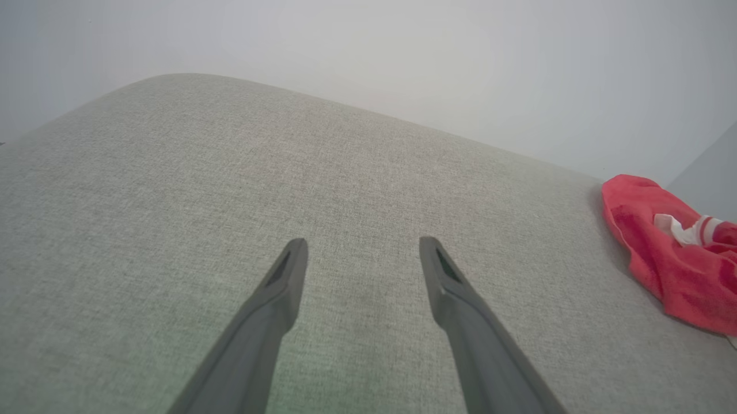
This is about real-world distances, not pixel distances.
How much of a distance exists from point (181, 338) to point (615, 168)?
809mm

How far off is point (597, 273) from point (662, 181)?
65.7 centimetres

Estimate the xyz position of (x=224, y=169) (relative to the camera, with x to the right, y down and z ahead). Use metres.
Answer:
(-0.109, -0.038, 0.213)

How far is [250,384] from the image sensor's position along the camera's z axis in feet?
0.200

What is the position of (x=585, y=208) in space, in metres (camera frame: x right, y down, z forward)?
(0.225, -0.012, 0.287)

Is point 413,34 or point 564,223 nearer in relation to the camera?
point 564,223

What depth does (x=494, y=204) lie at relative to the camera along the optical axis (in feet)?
0.819

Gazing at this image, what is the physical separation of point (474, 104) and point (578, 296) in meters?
0.446

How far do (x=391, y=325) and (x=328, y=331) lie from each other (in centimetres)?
3.4

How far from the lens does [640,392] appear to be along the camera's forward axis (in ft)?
0.504

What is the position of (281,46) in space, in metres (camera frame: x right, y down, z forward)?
(-0.155, -0.308, 0.494)

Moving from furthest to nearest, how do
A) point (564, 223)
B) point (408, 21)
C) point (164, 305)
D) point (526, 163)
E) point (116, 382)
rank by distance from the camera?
1. point (408, 21)
2. point (526, 163)
3. point (564, 223)
4. point (164, 305)
5. point (116, 382)

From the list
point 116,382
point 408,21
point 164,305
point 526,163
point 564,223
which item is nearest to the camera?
point 116,382

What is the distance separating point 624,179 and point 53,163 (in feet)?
1.866

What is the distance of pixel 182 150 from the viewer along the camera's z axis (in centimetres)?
22.2

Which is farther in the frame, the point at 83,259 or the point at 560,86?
the point at 560,86

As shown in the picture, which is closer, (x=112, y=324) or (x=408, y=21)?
(x=112, y=324)

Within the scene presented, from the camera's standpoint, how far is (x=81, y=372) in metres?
0.111

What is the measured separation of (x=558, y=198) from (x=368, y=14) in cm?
40.6

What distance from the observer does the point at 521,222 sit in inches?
9.44

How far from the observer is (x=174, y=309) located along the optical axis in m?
0.135

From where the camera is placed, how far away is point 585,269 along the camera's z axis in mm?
215

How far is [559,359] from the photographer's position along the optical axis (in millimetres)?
158
